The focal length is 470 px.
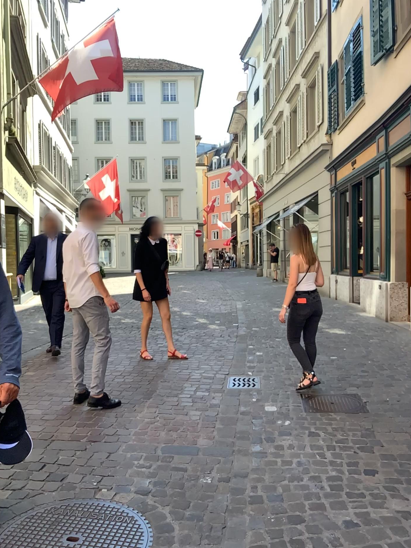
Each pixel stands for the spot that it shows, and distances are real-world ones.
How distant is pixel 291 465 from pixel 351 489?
0.41 meters

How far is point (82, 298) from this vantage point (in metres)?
3.99

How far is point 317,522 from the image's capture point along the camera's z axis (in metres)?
2.27

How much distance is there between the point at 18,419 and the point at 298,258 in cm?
309

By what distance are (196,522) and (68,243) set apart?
95.7 inches

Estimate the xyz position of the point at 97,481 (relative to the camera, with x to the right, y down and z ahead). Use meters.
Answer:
(-0.62, 1.19, 2.71)

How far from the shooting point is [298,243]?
4346 mm

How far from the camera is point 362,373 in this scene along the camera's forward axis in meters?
4.74

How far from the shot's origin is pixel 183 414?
3.77 m

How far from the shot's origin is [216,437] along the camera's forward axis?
335 cm

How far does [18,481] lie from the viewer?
271 centimetres

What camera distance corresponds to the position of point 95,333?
3.99 m

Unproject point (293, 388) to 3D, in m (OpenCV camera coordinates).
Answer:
(0.84, 1.08, 4.47)

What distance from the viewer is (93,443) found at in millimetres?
3233

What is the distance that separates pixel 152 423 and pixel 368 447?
1549mm

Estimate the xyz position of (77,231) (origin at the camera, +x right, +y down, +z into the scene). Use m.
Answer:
(-1.06, -0.35, 3.91)

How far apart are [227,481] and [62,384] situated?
2427 millimetres

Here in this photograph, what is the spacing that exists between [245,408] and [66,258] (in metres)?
1.94
